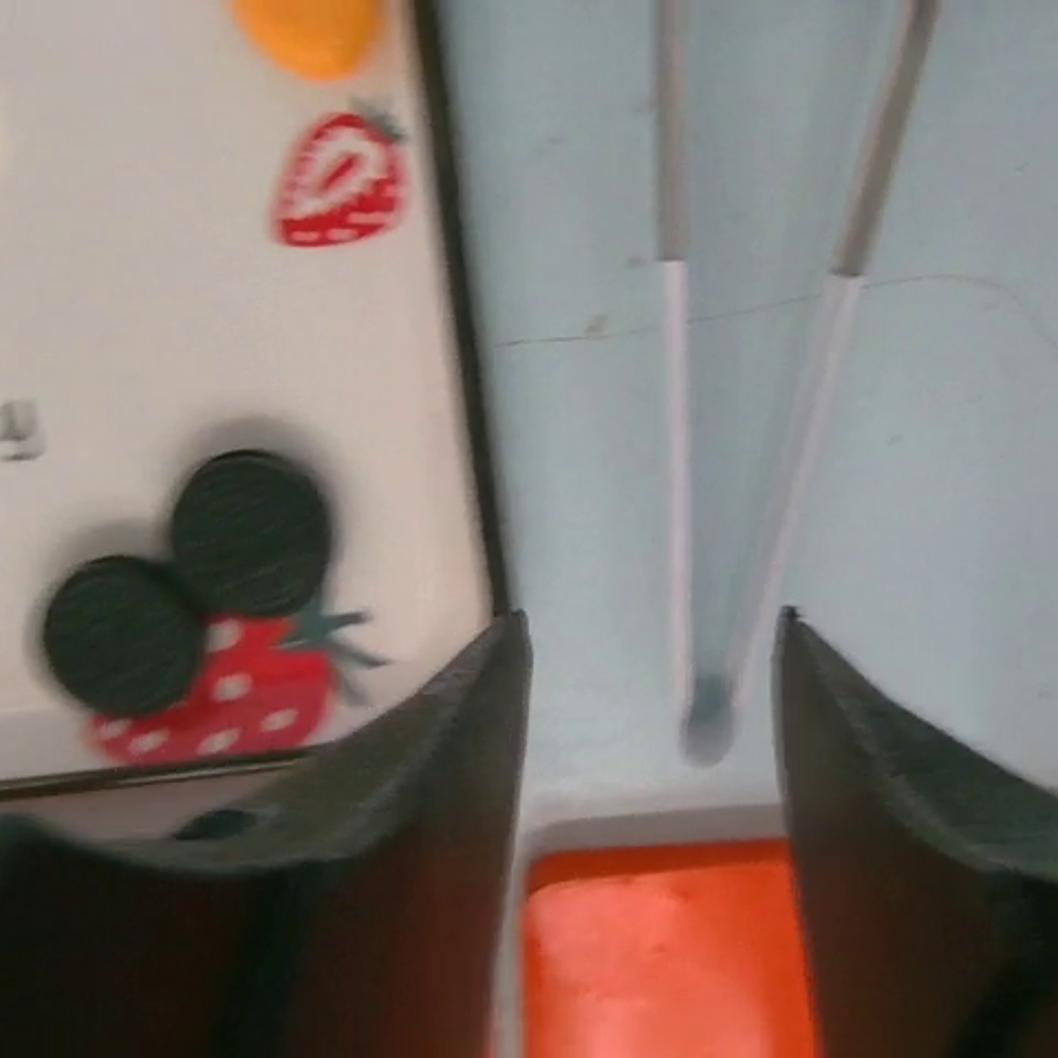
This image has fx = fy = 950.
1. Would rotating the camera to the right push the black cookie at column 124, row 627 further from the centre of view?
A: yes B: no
A
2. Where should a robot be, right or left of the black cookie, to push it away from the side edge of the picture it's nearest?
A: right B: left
B
